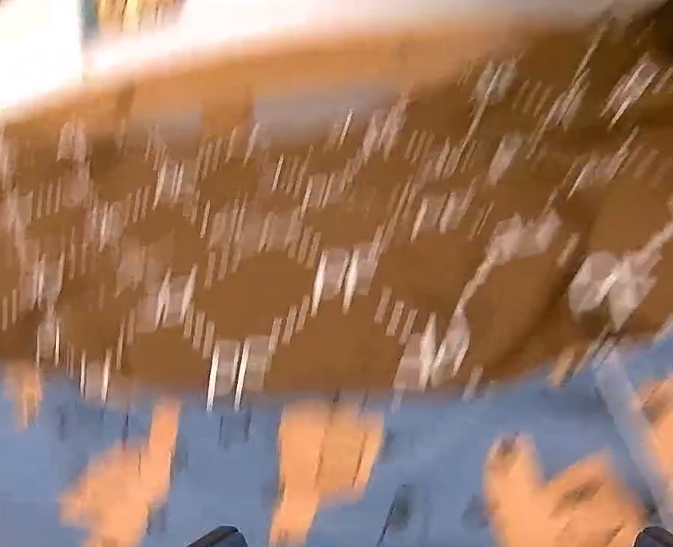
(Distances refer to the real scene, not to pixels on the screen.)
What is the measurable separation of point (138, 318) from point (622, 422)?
25.2 cm

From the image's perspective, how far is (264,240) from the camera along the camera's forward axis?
348mm

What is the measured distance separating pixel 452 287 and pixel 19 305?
0.997 ft

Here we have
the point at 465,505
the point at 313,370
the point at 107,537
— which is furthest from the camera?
the point at 313,370

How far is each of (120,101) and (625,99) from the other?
1.542ft

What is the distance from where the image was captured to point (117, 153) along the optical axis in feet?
1.76

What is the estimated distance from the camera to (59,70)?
63.4cm

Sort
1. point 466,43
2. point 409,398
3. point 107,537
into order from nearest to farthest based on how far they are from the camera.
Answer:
point 107,537, point 409,398, point 466,43

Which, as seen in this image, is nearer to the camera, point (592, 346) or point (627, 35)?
point (592, 346)

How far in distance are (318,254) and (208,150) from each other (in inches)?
10.33

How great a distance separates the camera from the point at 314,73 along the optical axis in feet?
1.72

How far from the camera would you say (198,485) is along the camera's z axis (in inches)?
8.83

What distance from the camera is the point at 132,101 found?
0.56 m

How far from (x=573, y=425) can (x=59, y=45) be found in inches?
27.06

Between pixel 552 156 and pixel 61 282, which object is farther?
pixel 61 282

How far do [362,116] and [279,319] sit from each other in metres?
0.30

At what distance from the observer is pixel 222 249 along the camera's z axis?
0.36 m

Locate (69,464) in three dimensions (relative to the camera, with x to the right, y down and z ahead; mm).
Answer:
(-128, 81, 251)

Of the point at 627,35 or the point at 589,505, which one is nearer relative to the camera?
the point at 589,505

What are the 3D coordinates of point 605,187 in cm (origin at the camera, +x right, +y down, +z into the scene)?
(11.8, -4.2, 25.0)

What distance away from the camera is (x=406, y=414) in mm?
229

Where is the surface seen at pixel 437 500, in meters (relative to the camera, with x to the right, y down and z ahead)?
(0.031, 0.071, 0.179)

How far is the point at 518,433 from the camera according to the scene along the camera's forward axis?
7.56 inches
